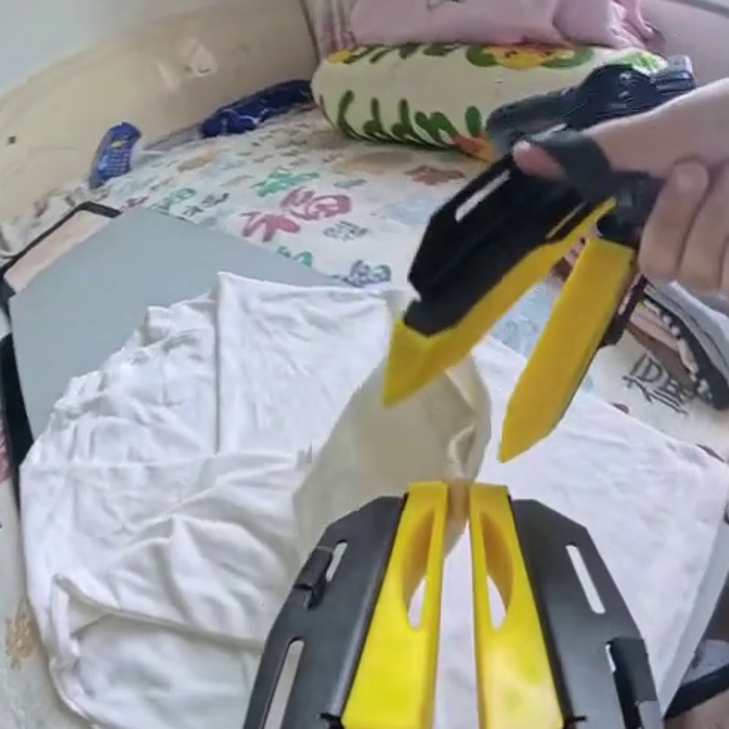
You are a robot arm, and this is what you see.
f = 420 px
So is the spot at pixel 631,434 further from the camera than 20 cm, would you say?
Yes
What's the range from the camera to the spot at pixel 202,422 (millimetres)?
599 mm
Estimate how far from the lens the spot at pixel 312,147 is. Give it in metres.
1.530 m
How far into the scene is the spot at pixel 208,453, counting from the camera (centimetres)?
55.8 cm
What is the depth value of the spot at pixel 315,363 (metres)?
0.644 m
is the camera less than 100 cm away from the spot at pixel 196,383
Yes
